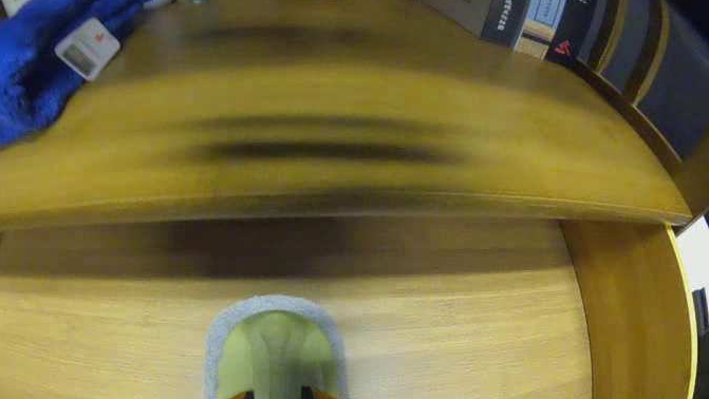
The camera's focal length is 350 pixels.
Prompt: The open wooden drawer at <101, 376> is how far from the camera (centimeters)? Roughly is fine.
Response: 14 centimeters.

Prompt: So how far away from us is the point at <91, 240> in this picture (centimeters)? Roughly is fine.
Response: 21 centimeters.

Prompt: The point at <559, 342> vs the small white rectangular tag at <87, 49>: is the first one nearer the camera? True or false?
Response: False.

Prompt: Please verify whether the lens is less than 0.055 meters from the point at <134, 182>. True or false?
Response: False.

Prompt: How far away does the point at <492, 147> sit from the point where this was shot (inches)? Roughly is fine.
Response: 6 inches.

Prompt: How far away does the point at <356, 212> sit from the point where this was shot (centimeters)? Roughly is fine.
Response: 12 centimeters.

